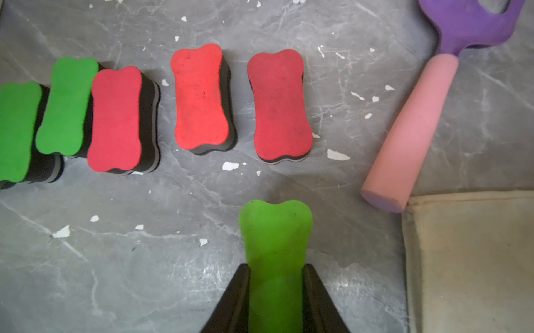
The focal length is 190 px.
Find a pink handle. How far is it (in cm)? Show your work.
Pixel: (388, 185)
Edges: (379, 208), (442, 53)
Apparent span = √((442 − 379)² + (208 − 53)²) = 167 px
Physical span ≈ 10.5 cm
Distance from the camera = focal length × physical span / apparent span = 190 × 10.5 / 167 = 11.9 cm
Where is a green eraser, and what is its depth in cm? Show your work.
Pixel: (60, 133)
Edges: (57, 151), (76, 60)
Apparent span = √((76 − 57)² + (151 − 60)²) = 93 px
Physical span ≈ 6.6 cm
Distance from the camera = focal length × physical span / apparent span = 190 × 6.6 / 93 = 13.5 cm
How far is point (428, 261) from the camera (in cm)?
11.9
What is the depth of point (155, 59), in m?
0.158
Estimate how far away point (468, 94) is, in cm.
13.6
